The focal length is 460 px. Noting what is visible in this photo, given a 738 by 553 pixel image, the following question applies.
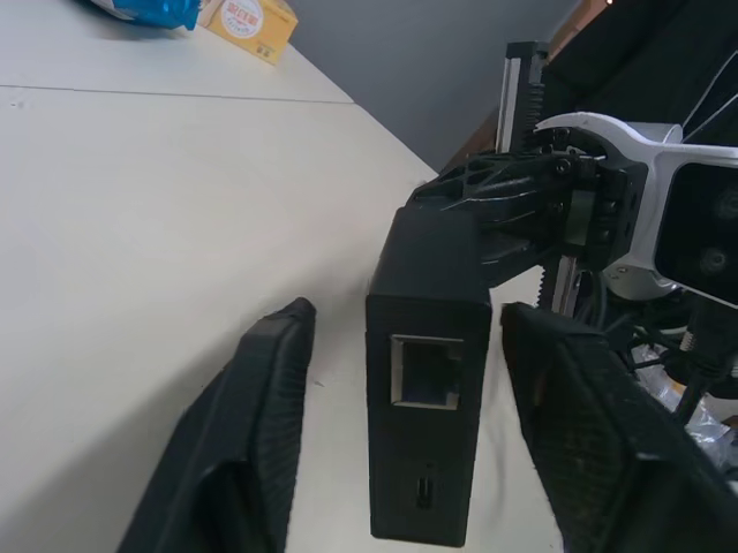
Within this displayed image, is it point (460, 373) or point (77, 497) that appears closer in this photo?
point (460, 373)

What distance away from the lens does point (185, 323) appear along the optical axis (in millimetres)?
209

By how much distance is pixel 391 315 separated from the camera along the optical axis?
0.082m

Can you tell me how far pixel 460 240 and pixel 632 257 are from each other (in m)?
0.095

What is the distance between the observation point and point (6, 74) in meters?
0.259

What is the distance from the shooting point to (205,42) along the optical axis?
1.643 feet

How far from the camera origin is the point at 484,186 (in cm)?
12.9

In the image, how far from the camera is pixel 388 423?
89 mm

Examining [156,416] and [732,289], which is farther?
[156,416]

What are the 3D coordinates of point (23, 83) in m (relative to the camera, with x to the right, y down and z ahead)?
(-0.204, -0.116, 0.263)

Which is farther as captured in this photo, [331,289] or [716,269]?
[331,289]

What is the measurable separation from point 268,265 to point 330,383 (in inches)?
3.37

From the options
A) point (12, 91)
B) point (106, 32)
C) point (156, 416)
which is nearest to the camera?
point (156, 416)

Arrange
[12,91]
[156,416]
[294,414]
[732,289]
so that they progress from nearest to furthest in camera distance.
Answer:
[294,414]
[732,289]
[156,416]
[12,91]

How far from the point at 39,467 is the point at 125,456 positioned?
0.079 ft

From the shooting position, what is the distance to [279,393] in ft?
0.231

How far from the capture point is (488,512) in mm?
240

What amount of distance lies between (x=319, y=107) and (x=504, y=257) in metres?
0.506

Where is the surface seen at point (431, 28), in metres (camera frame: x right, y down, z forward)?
(0.118, -0.478, 0.853)

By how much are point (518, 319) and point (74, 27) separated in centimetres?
41.4

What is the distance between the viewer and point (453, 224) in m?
0.106

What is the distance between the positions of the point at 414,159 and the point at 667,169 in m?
0.561

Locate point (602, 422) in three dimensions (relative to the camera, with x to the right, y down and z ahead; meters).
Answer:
(0.032, 0.020, 0.061)
